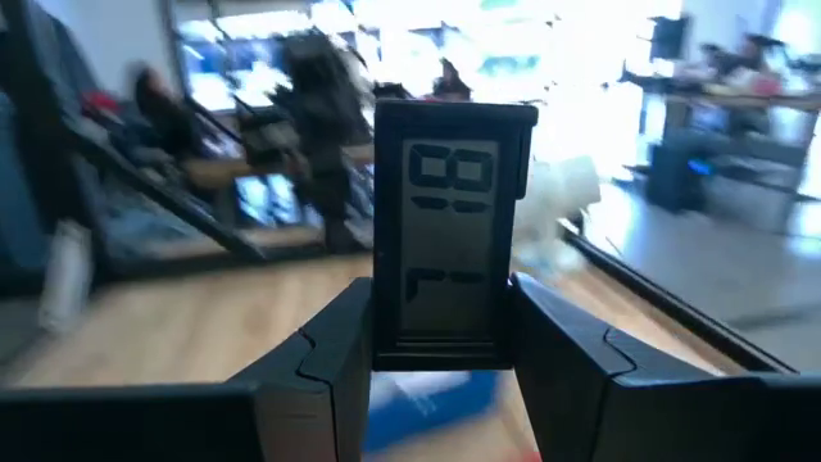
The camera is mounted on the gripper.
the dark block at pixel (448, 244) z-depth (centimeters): 9.7
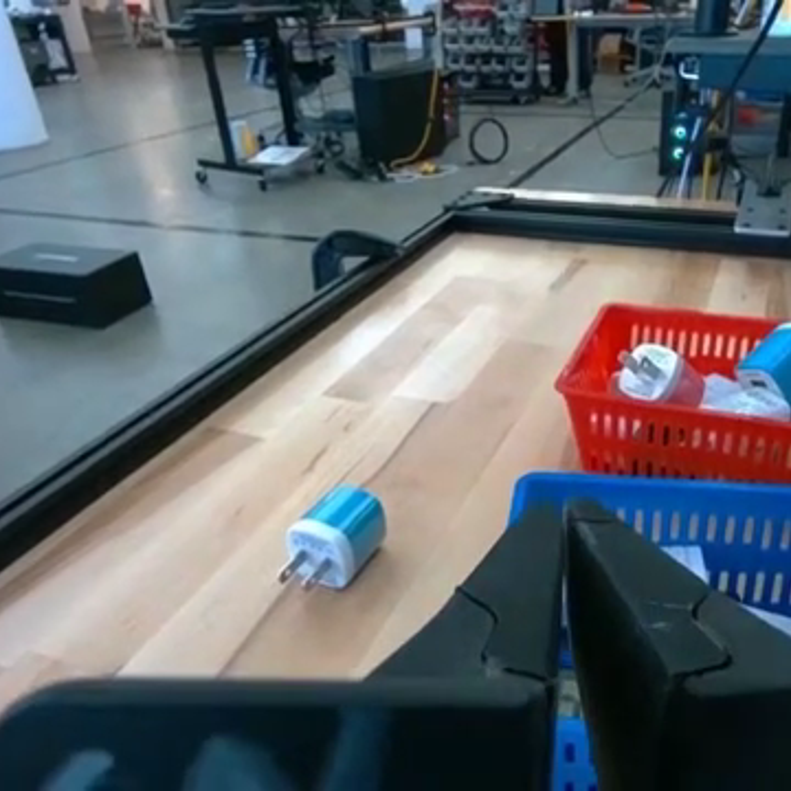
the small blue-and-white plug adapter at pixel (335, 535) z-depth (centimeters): 30.0
